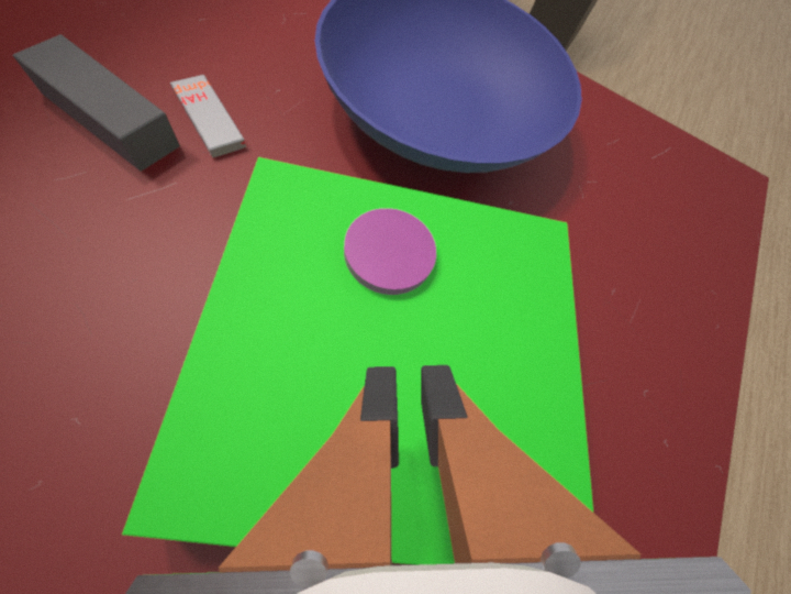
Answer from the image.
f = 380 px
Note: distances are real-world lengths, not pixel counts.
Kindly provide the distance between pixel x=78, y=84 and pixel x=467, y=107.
roughly 25.6 centimetres
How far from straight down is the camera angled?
roughly 26°
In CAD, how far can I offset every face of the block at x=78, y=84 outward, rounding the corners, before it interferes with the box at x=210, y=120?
roughly 1.4 centimetres
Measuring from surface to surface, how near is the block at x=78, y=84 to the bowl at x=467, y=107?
roughly 9.6 centimetres
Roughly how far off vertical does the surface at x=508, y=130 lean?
roughly 63°
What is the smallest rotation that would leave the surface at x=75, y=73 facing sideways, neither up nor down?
roughly 90°
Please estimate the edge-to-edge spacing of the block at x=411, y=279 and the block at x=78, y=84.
roughly 6.6 centimetres
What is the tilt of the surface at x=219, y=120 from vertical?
roughly 90°
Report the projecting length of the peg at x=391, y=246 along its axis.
roughly 0.7 centimetres
